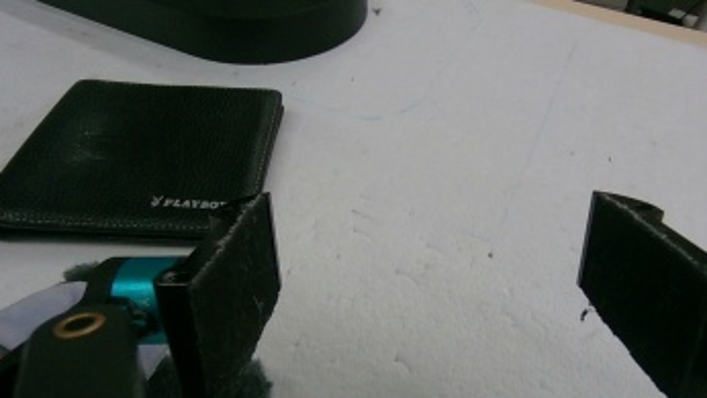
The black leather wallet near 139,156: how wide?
My estimate is 11.1 centimetres.
